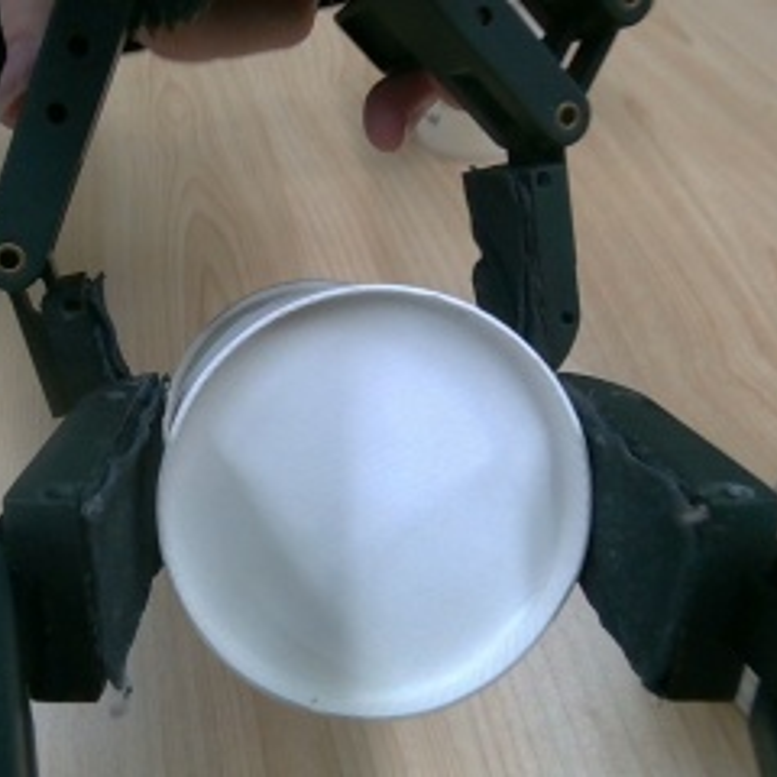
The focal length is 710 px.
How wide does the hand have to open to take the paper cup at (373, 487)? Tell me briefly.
0.052 m, roughly.
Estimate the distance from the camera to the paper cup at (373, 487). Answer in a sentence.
I'd say 0.086 m.
